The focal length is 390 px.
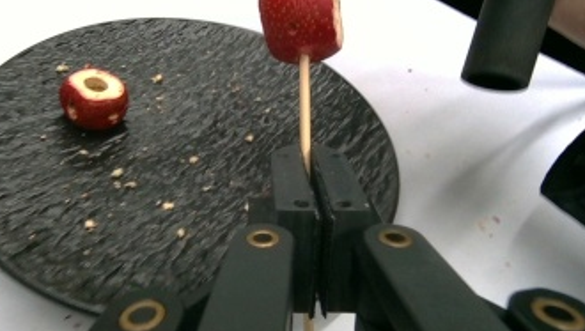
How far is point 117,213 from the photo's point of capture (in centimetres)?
15.5

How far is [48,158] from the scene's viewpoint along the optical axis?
0.532 feet

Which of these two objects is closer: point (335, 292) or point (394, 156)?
point (335, 292)

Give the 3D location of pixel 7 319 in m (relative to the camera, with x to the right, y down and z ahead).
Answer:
(-0.100, 0.054, 0.128)

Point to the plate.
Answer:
(22,200)

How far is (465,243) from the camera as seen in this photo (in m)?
0.208

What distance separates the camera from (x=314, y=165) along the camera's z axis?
98 mm

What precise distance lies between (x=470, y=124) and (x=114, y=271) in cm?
26.1

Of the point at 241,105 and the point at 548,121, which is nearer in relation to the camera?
the point at 241,105

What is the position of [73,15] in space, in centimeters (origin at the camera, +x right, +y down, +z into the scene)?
(-16.2, -11.1, 26.9)

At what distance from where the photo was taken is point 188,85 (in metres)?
0.228

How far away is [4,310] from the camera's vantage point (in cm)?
13.0

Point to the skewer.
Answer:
(302, 110)

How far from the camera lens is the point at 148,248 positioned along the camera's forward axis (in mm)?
146

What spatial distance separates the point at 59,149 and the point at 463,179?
0.742 ft

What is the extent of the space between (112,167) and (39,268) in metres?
0.059

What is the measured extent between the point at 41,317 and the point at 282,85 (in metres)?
0.176

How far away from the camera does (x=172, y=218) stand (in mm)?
161

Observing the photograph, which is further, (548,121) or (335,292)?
(548,121)
